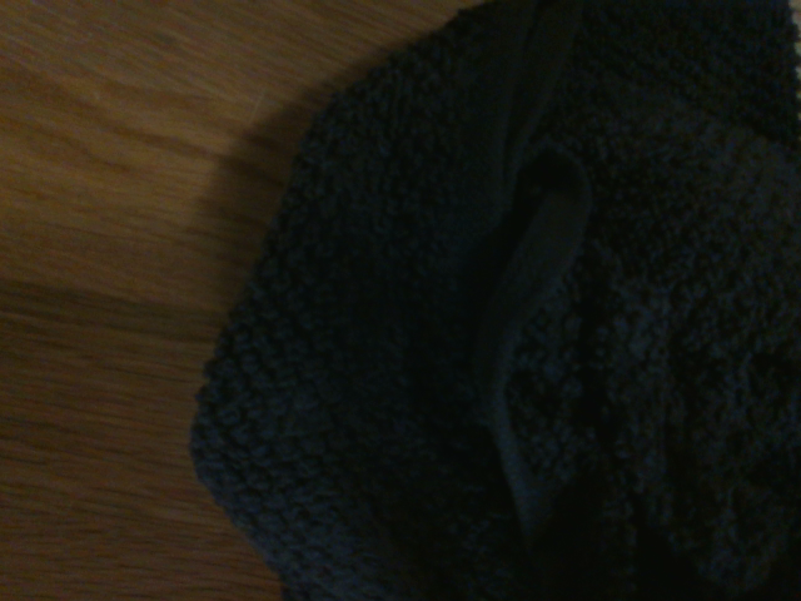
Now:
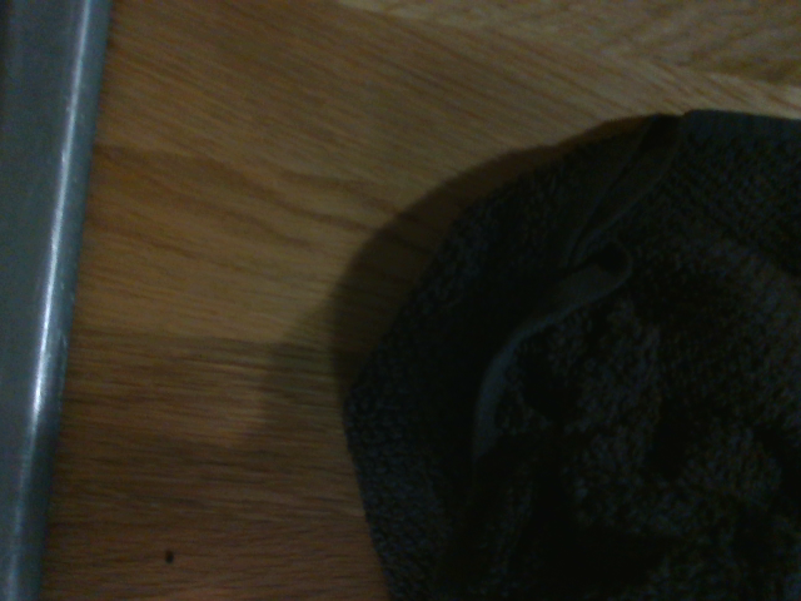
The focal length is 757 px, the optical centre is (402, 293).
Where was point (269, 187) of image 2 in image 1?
[90, 100]
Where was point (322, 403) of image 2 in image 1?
[130, 370]
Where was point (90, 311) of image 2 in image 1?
out of view
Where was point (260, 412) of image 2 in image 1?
[51, 375]
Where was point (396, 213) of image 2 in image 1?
[245, 137]
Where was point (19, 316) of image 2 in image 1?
out of view
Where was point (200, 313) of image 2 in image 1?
out of view
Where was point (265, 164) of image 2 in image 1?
[88, 73]
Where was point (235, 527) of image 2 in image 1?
[6, 518]
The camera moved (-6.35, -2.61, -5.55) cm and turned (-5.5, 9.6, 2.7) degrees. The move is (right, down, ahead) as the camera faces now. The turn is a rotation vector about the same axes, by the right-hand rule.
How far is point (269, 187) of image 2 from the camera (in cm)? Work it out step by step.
Match in image 1: (90, 100)
Lens distortion: small
Without the rotation = (90, 100) rotated by (5.5, -9.6, -2.7) degrees = (-96, 18)
Shift in x = -96 - 269 = -365 px
Pixels from centre = -96 - 402 = -498 px
Depth = (focal length * move right - pixels from centre * move ahead) / shift = (757 * (-6.35) - (-498) * (-5.55)) / (-365) = (-4806.95 - 2763.9) / (-365) = -7570.85 / (-365) = 20.7 cm
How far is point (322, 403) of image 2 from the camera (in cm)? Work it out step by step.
Match in image 1: (130, 370)
Lens distortion: small
Without the rotation = (130, 370) rotated by (5.5, -9.6, -2.7) degrees = (-19, 317)
Shift in x = -19 - 322 = -341 px
Pixels from centre = -19 - 402 = -421 px
Depth = (focal length * move right - pixels from centre * move ahead) / shift = (757 * (-6.35) - (-421) * (-5.55)) / (-341) = (-4806.95 - 2336.55) / (-341) = -7143.5 / (-341) = 20.9 cm
